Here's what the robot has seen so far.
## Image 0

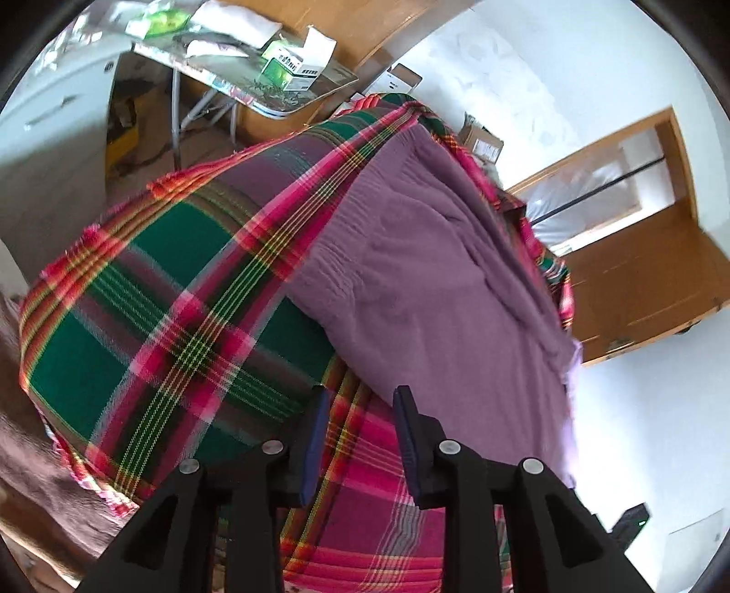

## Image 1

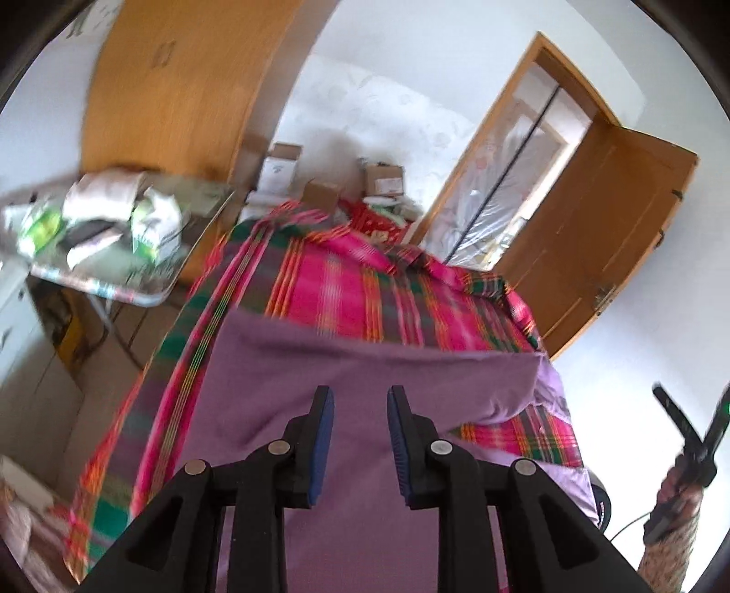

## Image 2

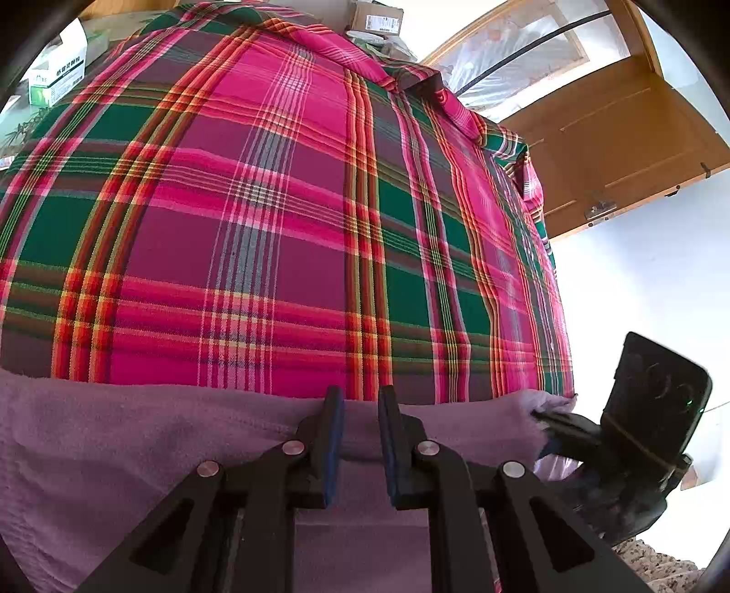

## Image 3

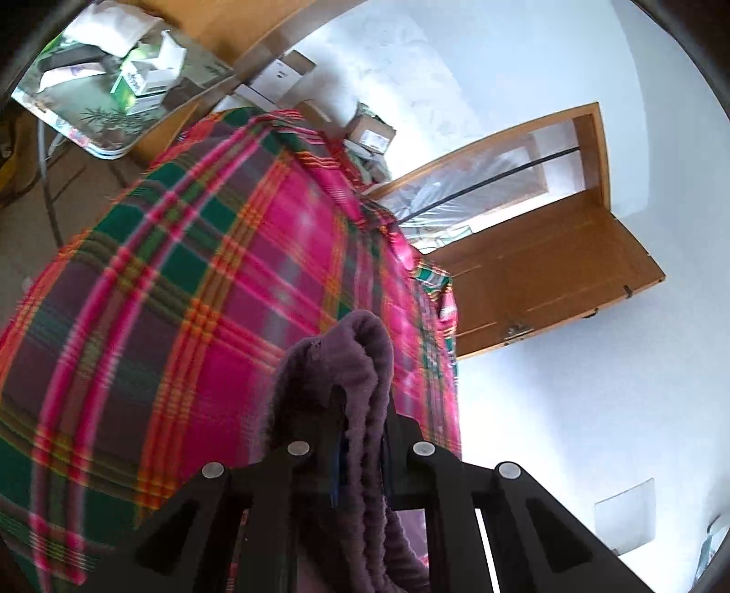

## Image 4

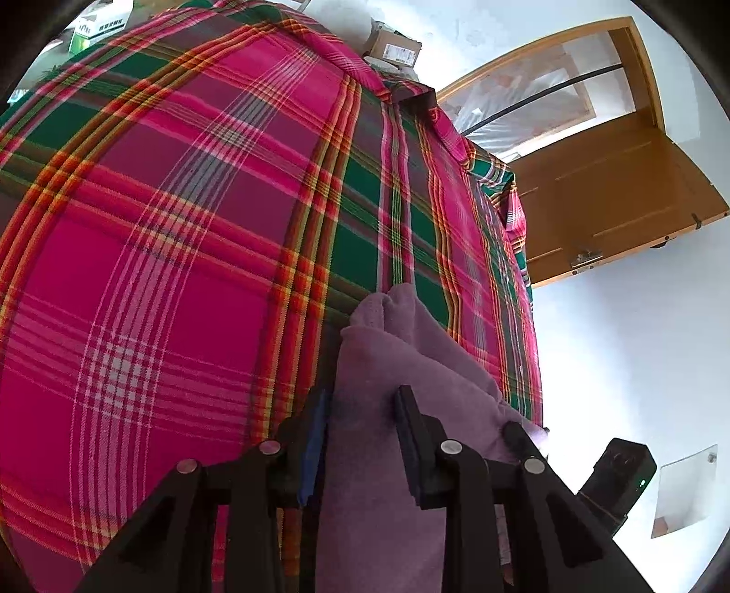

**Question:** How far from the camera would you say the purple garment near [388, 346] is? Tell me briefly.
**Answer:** The camera is 12.8 centimeters from the purple garment near [388, 346].

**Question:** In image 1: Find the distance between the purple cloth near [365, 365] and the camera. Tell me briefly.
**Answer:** Maybe 34.2 centimeters.

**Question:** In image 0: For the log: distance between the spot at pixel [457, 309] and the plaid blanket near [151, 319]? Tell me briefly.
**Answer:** That's roughly 21.1 centimeters.

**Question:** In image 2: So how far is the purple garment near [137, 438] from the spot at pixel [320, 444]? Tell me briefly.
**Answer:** It comes to 6.4 centimeters.

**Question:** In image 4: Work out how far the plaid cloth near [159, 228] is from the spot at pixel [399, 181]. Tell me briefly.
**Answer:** Just about 21.7 centimeters.

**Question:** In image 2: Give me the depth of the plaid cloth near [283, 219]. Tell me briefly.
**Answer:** Depth: 13.8 centimeters.

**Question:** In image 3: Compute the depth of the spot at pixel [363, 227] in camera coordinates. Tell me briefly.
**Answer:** Depth: 51.5 centimeters.

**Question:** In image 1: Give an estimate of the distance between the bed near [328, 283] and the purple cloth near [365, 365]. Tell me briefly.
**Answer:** 16.5 centimeters

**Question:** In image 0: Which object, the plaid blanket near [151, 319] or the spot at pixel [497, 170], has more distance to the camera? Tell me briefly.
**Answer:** It's the spot at pixel [497, 170].

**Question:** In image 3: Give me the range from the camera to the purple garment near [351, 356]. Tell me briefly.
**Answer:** I'd estimate 10.3 centimeters.

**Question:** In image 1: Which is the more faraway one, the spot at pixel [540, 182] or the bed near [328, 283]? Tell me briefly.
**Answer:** The spot at pixel [540, 182], it's more distant.

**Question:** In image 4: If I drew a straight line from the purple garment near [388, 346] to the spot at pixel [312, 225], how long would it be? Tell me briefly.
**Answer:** About 8.2 centimeters.

